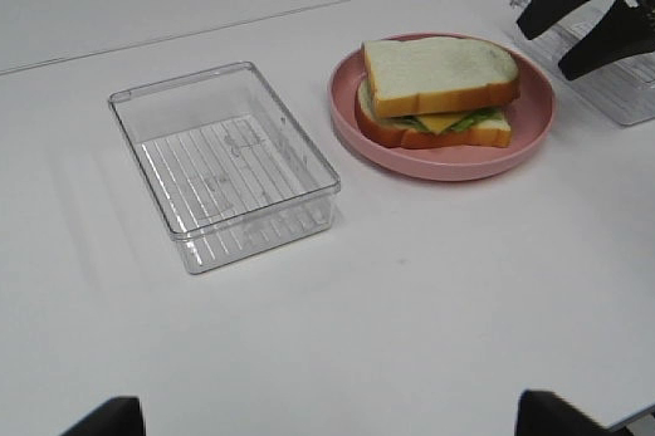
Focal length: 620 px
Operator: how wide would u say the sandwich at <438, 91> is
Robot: 14.6 centimeters
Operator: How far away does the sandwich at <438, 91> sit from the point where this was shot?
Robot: 53.3 centimeters
